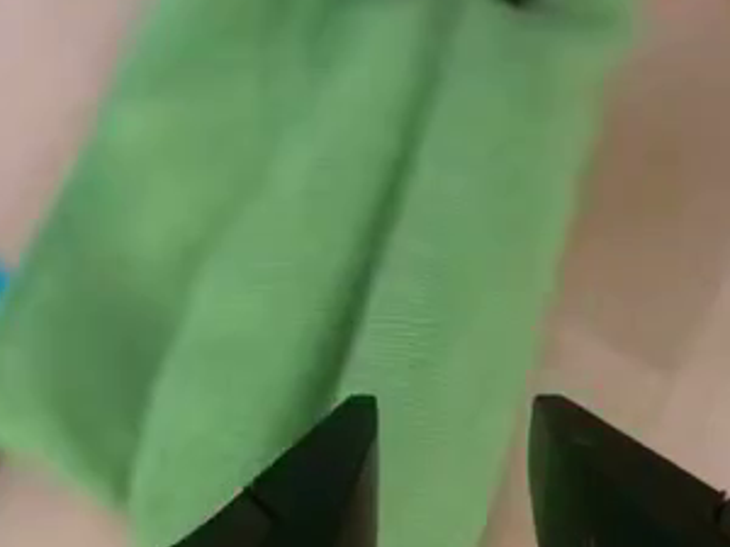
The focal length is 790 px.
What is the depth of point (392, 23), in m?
0.227
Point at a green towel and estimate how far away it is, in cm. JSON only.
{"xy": [298, 249], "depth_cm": 21.3}
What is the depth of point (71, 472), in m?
0.207
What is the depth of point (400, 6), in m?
0.227
